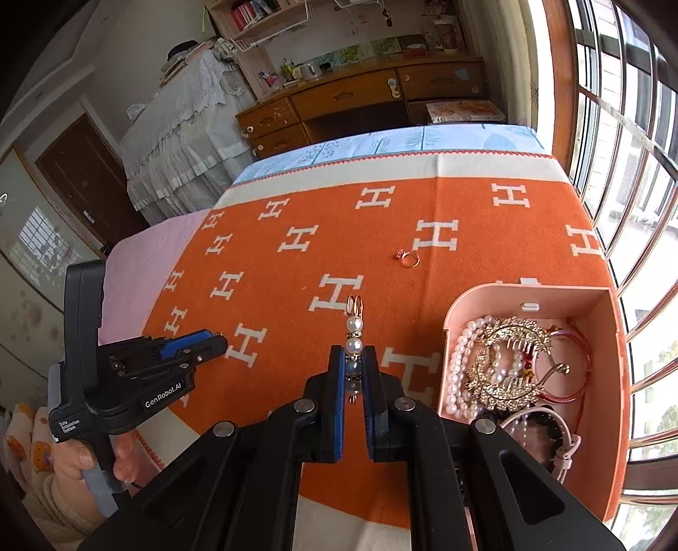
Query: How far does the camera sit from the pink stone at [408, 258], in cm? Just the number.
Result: 25.2
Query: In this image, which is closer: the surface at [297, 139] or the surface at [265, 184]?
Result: surface at [265, 184]
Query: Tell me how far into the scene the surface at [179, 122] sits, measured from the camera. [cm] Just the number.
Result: 106.4
